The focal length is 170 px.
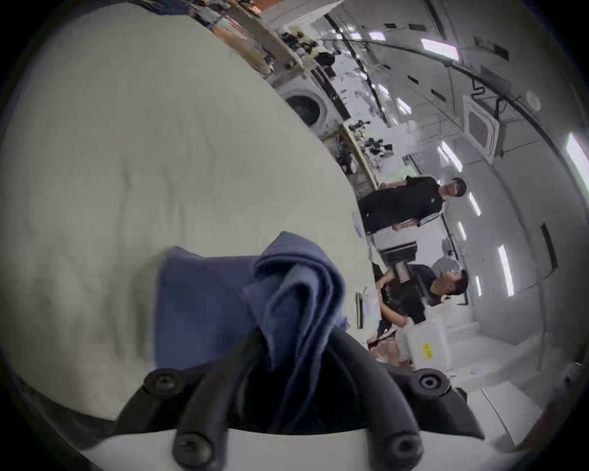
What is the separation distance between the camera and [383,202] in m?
1.65

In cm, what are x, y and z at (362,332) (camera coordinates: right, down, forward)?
(29.2, 41.7, 64.8)

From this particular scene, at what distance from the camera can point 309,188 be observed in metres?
0.60

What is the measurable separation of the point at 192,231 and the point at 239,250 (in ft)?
0.27

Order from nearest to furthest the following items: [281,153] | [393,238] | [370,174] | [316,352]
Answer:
[316,352], [281,153], [370,174], [393,238]

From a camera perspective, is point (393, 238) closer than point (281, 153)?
No

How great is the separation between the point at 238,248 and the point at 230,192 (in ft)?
0.33

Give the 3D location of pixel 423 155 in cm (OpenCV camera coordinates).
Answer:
(542.2, -339.0, 557.4)

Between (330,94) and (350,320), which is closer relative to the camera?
(350,320)

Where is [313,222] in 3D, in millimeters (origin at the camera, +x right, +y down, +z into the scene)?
(58, -42, 538)

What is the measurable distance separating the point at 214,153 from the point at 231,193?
0.281 ft

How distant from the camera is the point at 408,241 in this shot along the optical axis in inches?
199.06

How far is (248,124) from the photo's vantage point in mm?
395

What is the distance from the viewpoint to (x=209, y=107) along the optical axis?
0.935ft

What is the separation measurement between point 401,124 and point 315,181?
739.3 centimetres

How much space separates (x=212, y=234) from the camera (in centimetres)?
23.7

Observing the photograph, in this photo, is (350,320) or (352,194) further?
(352,194)

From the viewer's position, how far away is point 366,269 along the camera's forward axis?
97.4 cm

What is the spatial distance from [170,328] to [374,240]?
5929mm

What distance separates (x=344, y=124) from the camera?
1388 millimetres

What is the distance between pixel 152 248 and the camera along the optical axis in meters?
0.16

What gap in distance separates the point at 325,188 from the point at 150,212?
0.69 metres

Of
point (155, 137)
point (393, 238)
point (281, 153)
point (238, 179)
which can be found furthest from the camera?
point (393, 238)
